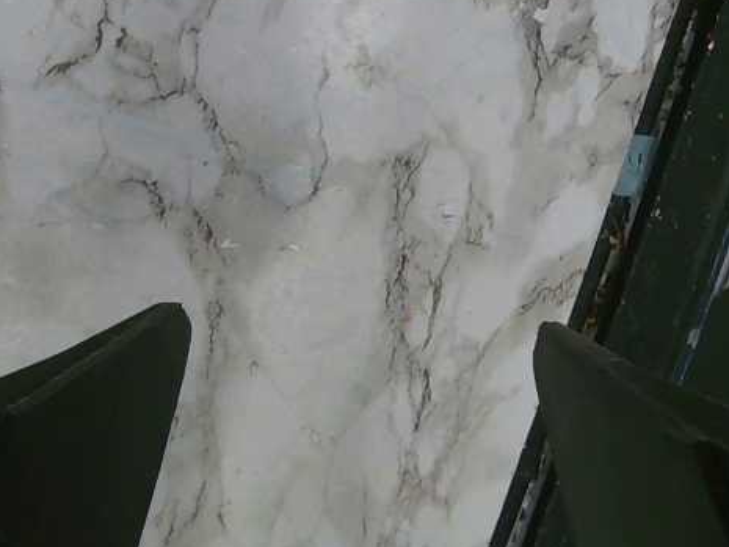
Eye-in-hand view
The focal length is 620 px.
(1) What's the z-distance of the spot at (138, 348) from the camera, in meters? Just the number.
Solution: 0.121
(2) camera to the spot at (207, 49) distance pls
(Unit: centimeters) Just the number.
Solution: 21.5
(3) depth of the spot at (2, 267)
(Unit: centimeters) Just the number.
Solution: 20.6
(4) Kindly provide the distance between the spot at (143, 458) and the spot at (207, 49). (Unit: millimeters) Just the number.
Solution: 147
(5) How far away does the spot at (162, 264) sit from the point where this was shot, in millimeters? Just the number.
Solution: 225
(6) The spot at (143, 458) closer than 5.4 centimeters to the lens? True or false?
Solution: false
